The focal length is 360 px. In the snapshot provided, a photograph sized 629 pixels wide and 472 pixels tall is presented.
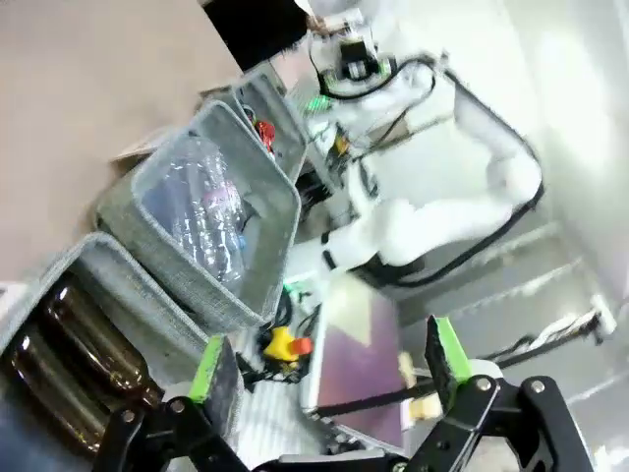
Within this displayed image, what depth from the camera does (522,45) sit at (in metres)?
2.467

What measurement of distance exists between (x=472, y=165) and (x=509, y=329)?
170.6 cm

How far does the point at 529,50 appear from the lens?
239.5cm

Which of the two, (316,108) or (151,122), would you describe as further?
(316,108)

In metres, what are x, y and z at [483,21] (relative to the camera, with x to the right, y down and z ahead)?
(1.513, -1.976, 2.516)

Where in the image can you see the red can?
[263, 129]

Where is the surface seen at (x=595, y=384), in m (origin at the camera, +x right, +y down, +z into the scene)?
(2.196, 1.124, 1.997)

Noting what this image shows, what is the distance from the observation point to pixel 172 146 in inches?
15.42

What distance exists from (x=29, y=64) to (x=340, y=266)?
0.812m

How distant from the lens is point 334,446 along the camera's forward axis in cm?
81.4

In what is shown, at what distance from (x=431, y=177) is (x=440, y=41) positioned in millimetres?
1396

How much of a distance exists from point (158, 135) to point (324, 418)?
65.9 cm

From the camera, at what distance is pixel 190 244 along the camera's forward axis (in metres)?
0.455

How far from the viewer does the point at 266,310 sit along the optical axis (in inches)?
16.35

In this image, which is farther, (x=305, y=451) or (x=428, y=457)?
(x=305, y=451)

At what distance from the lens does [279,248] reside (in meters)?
0.521

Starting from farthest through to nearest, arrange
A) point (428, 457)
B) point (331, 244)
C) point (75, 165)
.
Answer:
point (331, 244)
point (75, 165)
point (428, 457)

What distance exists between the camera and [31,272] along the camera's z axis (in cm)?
24.6
